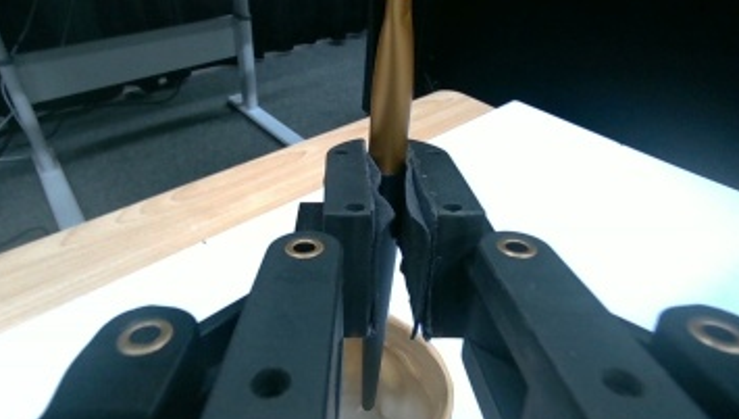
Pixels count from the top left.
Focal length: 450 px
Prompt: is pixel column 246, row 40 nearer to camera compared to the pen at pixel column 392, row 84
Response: Nope

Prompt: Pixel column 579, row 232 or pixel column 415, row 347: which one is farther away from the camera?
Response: Pixel column 579, row 232

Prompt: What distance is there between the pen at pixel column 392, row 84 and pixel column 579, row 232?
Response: 30.9 cm

